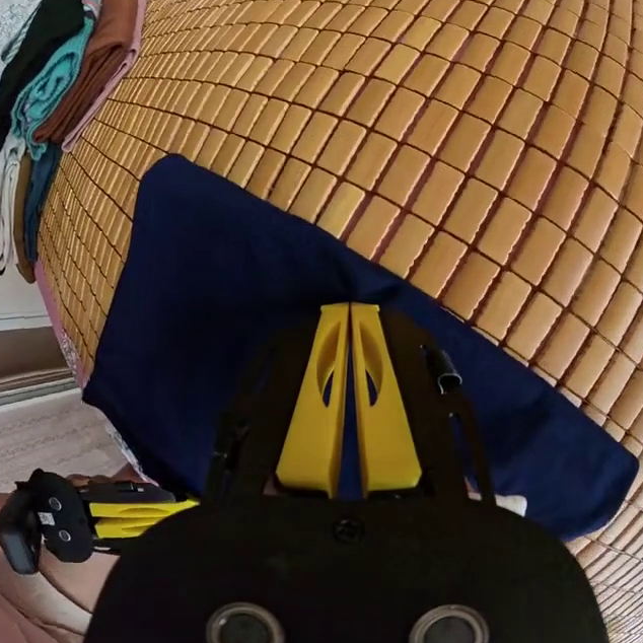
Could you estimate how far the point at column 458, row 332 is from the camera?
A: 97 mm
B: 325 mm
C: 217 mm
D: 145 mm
D
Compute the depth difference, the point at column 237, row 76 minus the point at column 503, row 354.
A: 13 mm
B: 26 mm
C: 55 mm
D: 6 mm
C
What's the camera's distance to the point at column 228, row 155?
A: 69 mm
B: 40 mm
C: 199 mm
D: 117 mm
C
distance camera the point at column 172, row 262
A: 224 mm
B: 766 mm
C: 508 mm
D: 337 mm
A
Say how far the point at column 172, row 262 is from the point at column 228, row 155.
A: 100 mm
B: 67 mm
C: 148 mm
A
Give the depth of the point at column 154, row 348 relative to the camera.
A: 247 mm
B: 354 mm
A
